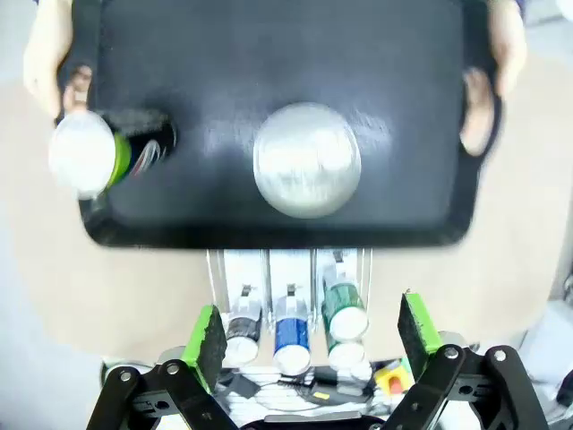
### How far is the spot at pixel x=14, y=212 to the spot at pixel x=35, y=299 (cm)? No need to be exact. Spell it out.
Twenty-one centimetres

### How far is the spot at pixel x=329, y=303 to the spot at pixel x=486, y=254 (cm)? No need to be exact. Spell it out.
Thirty-three centimetres

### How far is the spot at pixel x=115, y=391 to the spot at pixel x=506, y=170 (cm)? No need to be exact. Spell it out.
Sixty centimetres

